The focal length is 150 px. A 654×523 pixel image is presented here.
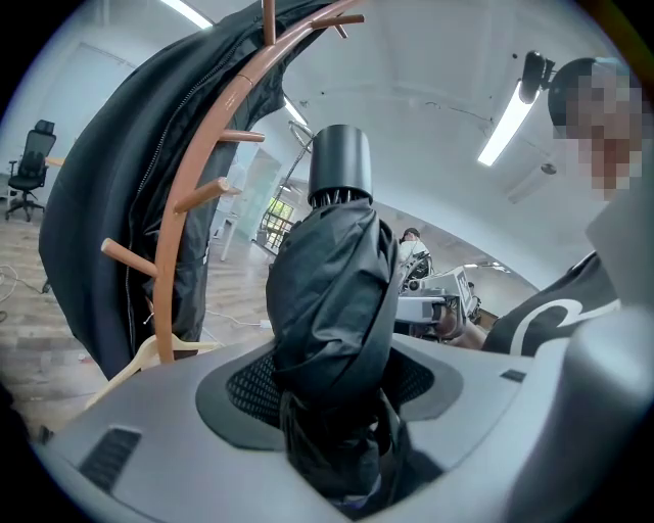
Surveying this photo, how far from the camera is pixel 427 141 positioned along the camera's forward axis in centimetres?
203.0

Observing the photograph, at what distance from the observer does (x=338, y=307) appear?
0.077m

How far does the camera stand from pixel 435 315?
170 millimetres

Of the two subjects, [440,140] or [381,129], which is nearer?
[440,140]

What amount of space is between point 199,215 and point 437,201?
342.3cm

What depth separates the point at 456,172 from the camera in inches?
81.56

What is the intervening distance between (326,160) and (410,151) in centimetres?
336.8

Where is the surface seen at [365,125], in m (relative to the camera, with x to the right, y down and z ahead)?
(0.732, -2.689, 2.416)

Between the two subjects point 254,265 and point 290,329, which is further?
point 254,265

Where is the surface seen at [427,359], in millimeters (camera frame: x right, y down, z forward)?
(49, 48, 60)

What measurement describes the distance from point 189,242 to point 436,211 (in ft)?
11.267

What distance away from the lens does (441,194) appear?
240.6 centimetres

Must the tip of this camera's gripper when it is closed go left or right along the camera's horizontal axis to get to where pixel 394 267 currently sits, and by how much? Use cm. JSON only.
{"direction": "right", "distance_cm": 3.1}

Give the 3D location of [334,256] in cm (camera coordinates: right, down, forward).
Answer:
(0.3, -0.2, 8.2)

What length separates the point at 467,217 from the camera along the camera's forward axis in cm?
226.7

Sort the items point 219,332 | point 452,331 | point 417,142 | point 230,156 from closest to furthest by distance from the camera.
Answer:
point 452,331, point 230,156, point 219,332, point 417,142

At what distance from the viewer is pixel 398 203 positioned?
9.526ft

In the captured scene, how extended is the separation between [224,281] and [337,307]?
7.171 ft

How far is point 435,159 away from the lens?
2164mm

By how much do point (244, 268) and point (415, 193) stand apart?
11.336ft

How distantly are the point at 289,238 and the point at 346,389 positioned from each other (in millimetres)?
94

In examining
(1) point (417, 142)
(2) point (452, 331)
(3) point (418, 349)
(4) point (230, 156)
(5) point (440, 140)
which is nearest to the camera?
(3) point (418, 349)

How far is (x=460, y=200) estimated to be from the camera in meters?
2.252

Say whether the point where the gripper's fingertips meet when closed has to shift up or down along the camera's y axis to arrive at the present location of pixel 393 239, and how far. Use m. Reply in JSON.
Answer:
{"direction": "up", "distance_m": 0.067}

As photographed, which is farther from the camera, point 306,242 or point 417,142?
point 417,142

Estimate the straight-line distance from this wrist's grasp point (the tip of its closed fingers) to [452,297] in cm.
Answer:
16.8

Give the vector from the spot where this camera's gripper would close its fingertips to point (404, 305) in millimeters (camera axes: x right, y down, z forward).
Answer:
(78, -3, 51)
